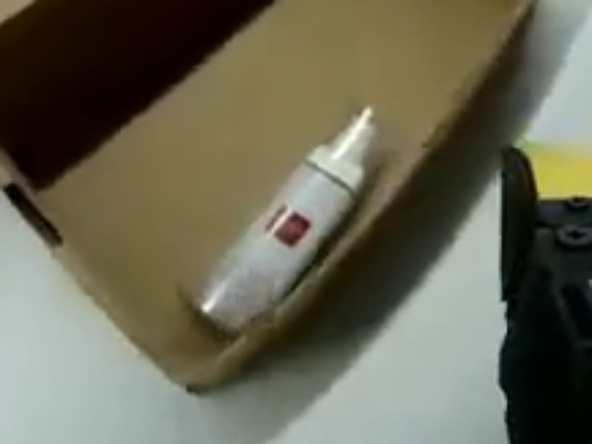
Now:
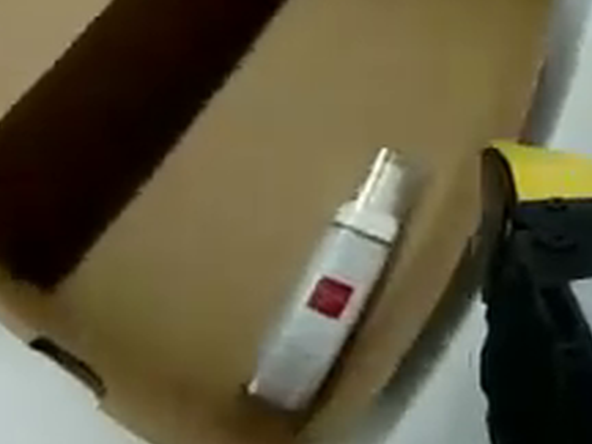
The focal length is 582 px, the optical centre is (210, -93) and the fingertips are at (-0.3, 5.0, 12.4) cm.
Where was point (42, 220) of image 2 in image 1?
[44, 121]
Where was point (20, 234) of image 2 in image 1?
[22, 128]
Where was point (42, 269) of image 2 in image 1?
[33, 171]
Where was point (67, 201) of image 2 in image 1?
[70, 110]
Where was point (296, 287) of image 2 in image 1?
[260, 213]
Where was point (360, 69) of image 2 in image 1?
[355, 44]
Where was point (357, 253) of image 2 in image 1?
[327, 194]
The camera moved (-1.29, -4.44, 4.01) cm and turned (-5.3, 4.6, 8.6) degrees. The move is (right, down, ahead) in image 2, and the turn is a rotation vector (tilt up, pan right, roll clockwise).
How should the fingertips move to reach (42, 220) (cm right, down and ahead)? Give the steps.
Same point in image 1: (44, 121)
Lens distortion: too large to triangulate
Depth by eye ≈ 21.9 cm
Right of the camera ≈ -7.3 cm
Down from the camera ≈ 13.6 cm
From the fingertips = (right, down, depth) - fingertips = (-7.3, 13.6, 21.9) - (-0.3, 5.0, 12.4) = (-7.0, 8.6, 9.5) cm
Would closing now pinch that exact spot? no
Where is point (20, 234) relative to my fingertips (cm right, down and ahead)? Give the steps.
Same point in image 1: (22, 128)
Lens distortion: too large to triangulate
Depth by eye ≈ 20.9 cm
Right of the camera ≈ -8.1 cm
Down from the camera ≈ 13.9 cm
From the fingertips = (right, down, depth) - fingertips = (-8.1, 13.9, 20.9) - (-0.3, 5.0, 12.4) = (-7.8, 8.9, 8.5) cm
Would closing now pinch that exact spot? no
